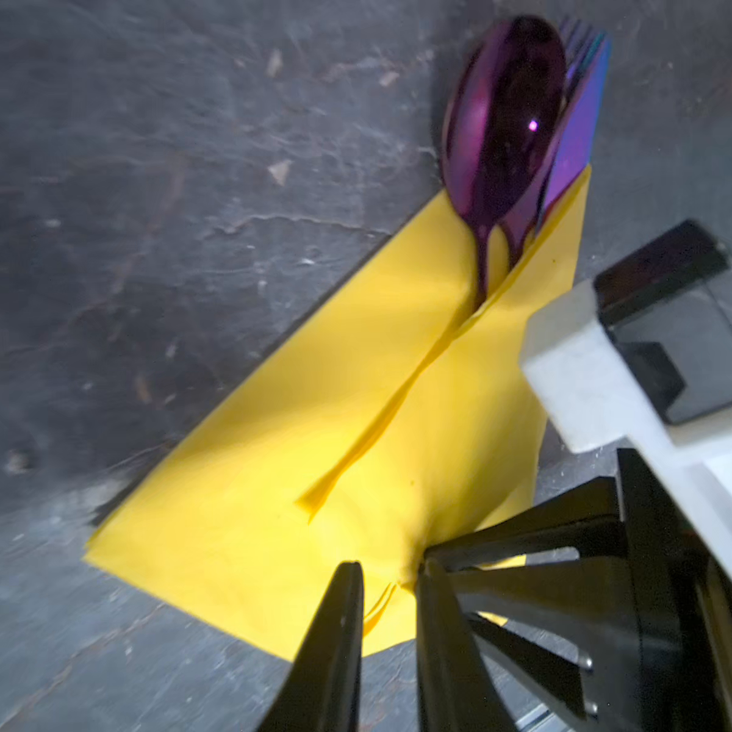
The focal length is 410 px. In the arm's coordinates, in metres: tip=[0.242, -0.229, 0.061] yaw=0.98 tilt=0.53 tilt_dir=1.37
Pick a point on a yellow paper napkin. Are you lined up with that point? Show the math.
Yellow paper napkin: at (333, 412)
Spot straight below the gripper: (312, 479)
Offset right in the picture ≈ 0.008 m
Offset up in the picture ≈ 0.021 m
Picture right, in the arm's axes = (cos(yaw), sin(yaw)) = (cos(0.98), sin(0.98)) = (0.557, 0.830)
Picture up, in the arm's axes = (-sin(yaw), cos(yaw)) = (-0.830, 0.557)
Move = offset right × picture right + offset up × picture up = 0.008 × (0.557, 0.830) + 0.021 × (-0.830, 0.557) = (-0.013, 0.018) m
New position = tip + move = (0.242, -0.229) + (-0.013, 0.018) = (0.229, -0.211) m
Length of the move = √((-0.013)² + 0.018²) = 0.022 m
Lined up (within 0.02 m)? 0.022 ≥ 0.02, so no
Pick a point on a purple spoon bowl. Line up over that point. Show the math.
Purple spoon bowl: at (504, 114)
Spot straight below the gripper: (312, 479)
Offset right in the picture ≈ 0.058 m
Offset up in the picture ≈ 0.105 m
Picture right, in the arm's axes = (cos(yaw), sin(yaw)) = (cos(0.98), sin(0.98)) = (0.557, 0.830)
Picture up, in the arm's axes = (-sin(yaw), cos(yaw)) = (-0.830, 0.557)
Move = offset right × picture right + offset up × picture up = 0.058 × (0.557, 0.830) + 0.105 × (-0.830, 0.557) = (-0.055, 0.107) m
New position = tip + move = (0.242, -0.229) + (-0.055, 0.107) = (0.187, -0.122) m
Length of the move = √((-0.055)² + 0.107²) = 0.120 m
Already lined up (within 0.02 m)? 0.120 ≥ 0.02, so no
